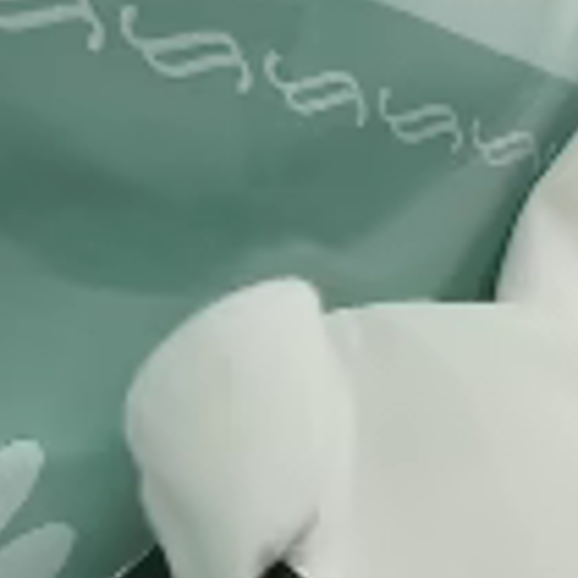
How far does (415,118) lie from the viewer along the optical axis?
0.275 m

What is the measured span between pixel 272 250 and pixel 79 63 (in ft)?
0.198

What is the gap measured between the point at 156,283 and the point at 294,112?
4.3 centimetres

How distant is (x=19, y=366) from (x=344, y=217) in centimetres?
8.2

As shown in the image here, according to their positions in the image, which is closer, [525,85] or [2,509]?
[2,509]

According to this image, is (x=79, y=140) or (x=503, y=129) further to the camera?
(x=503, y=129)

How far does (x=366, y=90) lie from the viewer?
0.853 feet

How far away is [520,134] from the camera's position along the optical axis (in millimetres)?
307

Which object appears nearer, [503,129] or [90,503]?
[90,503]

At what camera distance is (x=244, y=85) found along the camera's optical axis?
234 mm

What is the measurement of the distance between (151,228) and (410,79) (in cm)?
7.3

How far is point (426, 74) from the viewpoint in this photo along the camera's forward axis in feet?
0.899

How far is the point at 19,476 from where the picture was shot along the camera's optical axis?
8.42 inches

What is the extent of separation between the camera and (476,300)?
1.024 ft

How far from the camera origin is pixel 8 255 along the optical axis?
0.663 feet

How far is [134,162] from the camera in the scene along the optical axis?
0.714 ft

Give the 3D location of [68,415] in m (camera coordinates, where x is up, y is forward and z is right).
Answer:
(-0.021, 0.219, -0.037)

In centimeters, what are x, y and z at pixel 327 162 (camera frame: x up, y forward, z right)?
(2.4, 25.6, 0.7)

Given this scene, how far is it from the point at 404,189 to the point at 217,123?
6.0 centimetres

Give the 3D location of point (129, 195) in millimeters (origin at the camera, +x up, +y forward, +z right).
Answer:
(15, 219, -26)
